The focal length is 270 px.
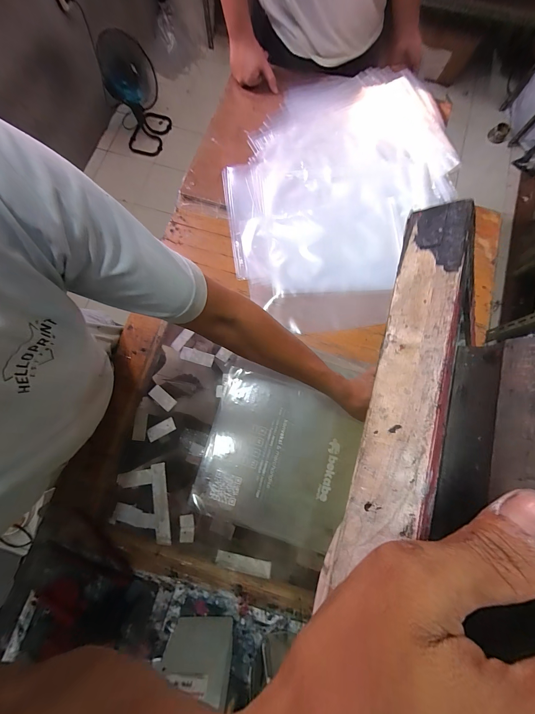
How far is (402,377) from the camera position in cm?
13.1

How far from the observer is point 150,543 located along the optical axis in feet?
1.610

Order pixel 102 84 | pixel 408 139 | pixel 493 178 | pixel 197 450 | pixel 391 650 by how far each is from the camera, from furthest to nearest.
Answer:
pixel 493 178 → pixel 102 84 → pixel 408 139 → pixel 197 450 → pixel 391 650

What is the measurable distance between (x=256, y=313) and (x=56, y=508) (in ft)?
1.711

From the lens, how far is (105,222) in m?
0.217

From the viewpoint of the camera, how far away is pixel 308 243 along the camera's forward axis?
1.961 ft

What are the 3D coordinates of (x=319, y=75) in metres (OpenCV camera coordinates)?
(0.132, -0.719, 0.680)

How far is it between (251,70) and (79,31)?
109.5 cm

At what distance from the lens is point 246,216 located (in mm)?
615

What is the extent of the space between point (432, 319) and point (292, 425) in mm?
438

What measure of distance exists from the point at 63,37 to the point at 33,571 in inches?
72.58

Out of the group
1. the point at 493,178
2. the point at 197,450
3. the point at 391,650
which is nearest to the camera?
the point at 391,650

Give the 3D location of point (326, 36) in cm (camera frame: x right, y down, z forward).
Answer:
(13.9, -75.5, 62.7)

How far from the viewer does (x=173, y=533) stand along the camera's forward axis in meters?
0.493

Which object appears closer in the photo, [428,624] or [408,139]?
[428,624]

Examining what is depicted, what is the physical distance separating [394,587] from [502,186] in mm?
2207

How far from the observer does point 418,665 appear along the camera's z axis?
74 mm

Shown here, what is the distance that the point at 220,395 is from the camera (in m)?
0.544

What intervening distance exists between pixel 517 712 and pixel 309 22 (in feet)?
3.256

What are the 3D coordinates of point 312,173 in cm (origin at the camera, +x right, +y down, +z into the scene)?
(10.3, -42.1, 61.2)

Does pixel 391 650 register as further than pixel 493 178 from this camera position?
No

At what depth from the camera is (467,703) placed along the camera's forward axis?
0.069 meters

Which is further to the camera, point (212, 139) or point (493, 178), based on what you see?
point (493, 178)
